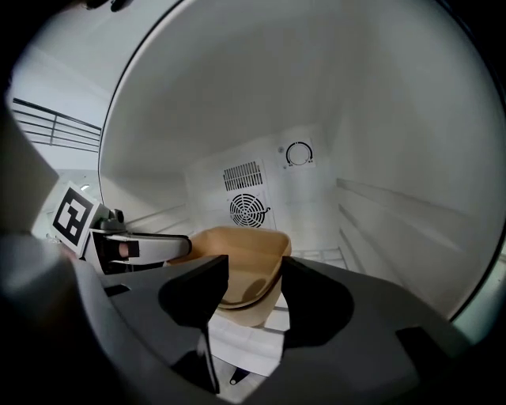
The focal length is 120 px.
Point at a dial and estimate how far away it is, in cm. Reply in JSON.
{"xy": [297, 154], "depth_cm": 19.5}
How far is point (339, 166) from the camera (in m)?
0.138
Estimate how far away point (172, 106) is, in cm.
8.0
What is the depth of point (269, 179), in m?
0.224
